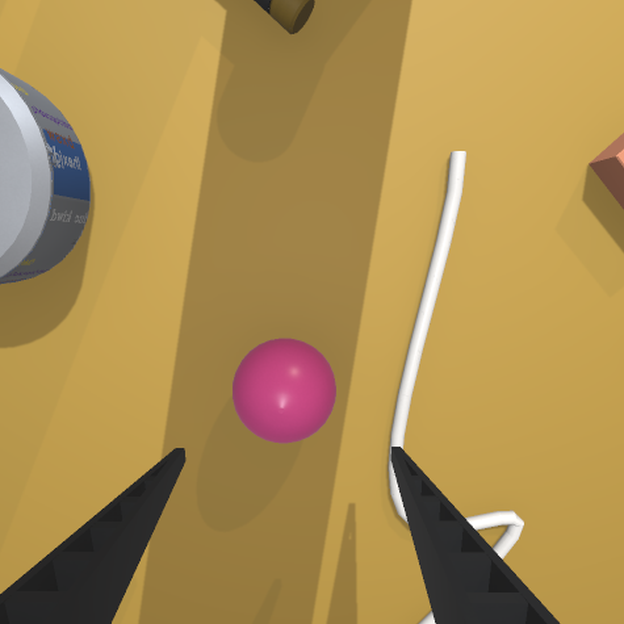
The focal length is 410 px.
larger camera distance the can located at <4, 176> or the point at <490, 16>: the point at <490, 16>
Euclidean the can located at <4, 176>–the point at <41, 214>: 16 millimeters
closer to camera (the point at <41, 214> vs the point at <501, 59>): the point at <41, 214>
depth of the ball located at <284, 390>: 146 millimeters
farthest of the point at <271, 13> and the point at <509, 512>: the point at <509, 512>
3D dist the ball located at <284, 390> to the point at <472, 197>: 114 millimeters
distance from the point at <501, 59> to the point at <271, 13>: 93 millimeters
